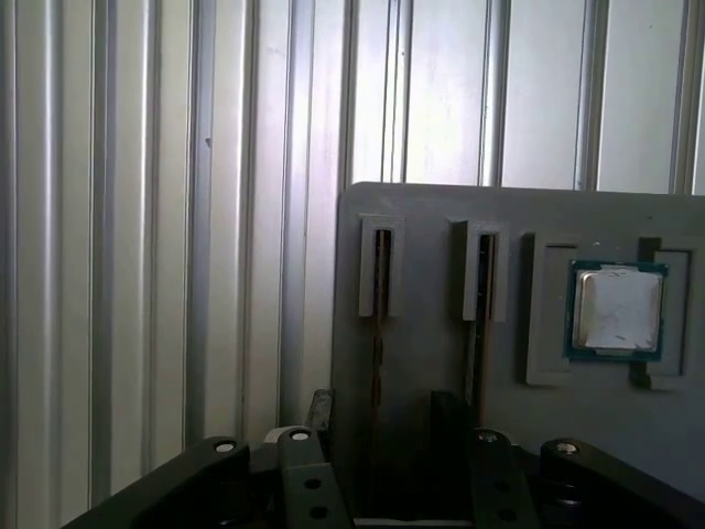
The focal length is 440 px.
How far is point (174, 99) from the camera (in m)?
0.176
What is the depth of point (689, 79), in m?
0.174
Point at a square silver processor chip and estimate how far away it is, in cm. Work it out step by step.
Location: (618, 298)
Edges: (575, 305), (660, 311)
Size in the image = √((660 - 575)² + (311 - 305)²) = 85 px
Real size ≈ 3.2 cm
Distance from the camera = focal length × real size / size in the image = 440 × 3.2 / 85 = 16.6 cm
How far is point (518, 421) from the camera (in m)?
0.174
